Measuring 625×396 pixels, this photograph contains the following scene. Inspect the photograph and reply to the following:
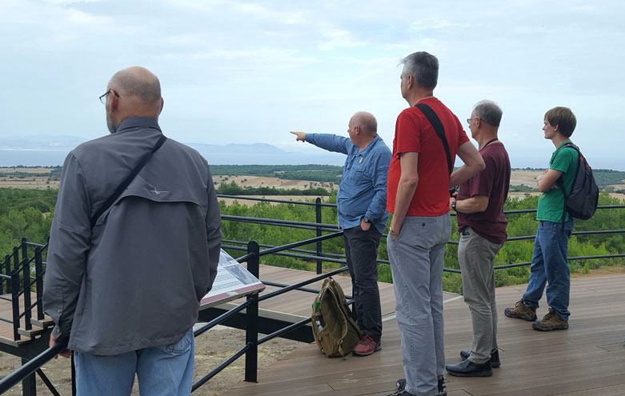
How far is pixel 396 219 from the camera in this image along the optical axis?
3487 mm

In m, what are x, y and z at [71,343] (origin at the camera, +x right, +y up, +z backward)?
(-0.78, -0.47, -1.99)

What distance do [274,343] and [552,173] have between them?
10.6 meters

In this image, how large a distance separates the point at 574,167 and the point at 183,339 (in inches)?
157

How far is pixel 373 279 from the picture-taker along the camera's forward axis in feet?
16.1

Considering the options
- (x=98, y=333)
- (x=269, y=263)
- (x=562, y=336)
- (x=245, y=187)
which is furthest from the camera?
(x=245, y=187)

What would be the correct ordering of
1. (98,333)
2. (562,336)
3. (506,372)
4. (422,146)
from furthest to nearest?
(562,336) > (506,372) > (422,146) > (98,333)

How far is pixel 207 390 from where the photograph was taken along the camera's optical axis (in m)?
12.1

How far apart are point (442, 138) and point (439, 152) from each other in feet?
0.27

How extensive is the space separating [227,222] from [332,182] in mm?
37192

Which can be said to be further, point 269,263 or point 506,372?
point 269,263

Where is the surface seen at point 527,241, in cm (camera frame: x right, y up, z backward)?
(646, -131, -1920)

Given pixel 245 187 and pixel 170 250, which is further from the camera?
pixel 245 187

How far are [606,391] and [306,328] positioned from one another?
11.1 ft

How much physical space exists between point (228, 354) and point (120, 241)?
13520mm

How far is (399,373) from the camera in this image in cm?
456

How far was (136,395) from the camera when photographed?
11980 millimetres

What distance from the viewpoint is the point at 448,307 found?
22.6 ft

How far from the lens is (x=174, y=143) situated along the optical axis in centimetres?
216

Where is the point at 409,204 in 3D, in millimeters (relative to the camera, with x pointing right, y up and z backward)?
(530, -36, -3476)

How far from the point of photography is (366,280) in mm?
4922

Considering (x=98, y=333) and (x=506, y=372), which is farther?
(x=506, y=372)

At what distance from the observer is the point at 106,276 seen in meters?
1.95
